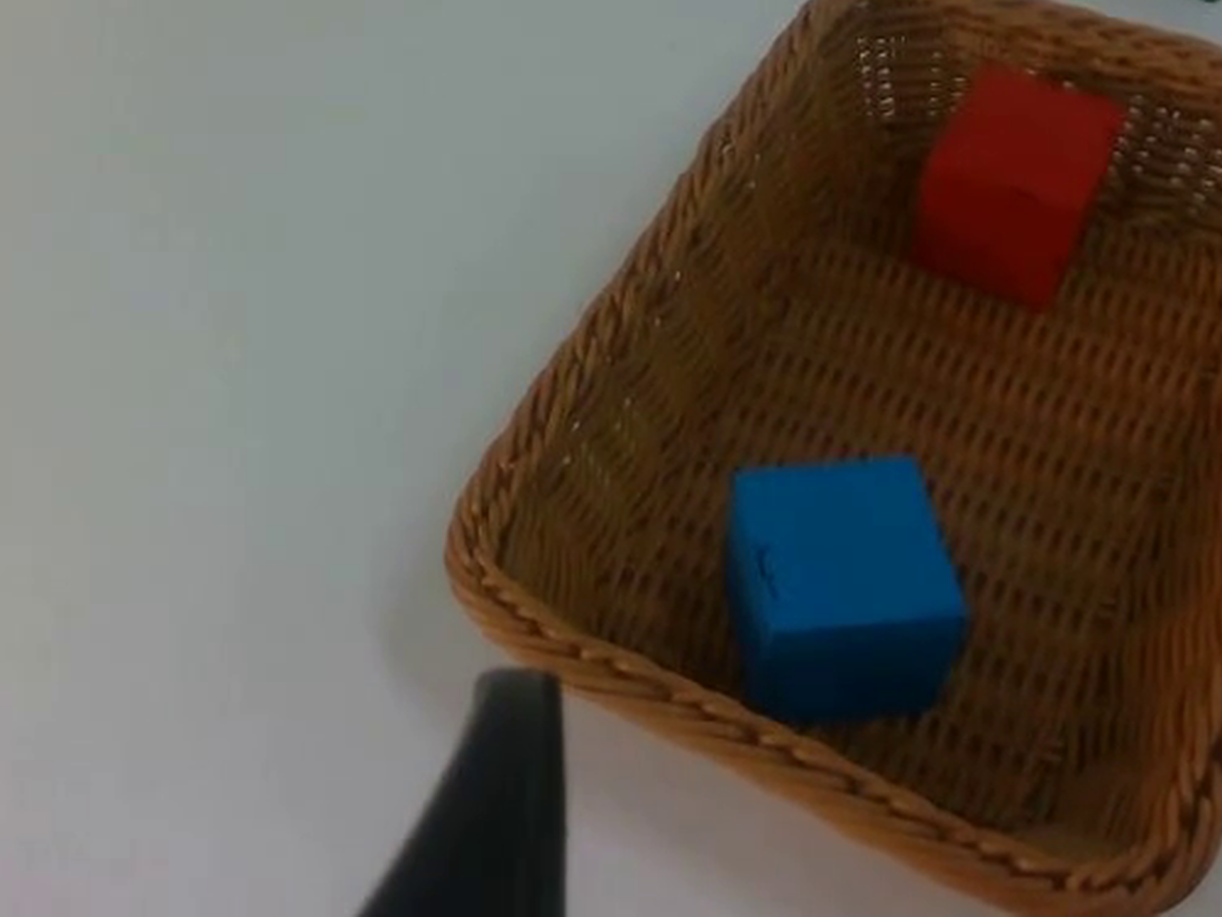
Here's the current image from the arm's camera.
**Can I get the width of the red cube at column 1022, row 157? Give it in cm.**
approx. 5.0 centimeters

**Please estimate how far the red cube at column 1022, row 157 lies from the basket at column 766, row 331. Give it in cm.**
approx. 9.6 centimeters

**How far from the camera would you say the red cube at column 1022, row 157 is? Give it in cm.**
approx. 46.6 centimeters

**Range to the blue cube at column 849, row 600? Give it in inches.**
approx. 14.8 inches

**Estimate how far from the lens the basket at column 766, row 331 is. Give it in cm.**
approx. 50.0 centimeters

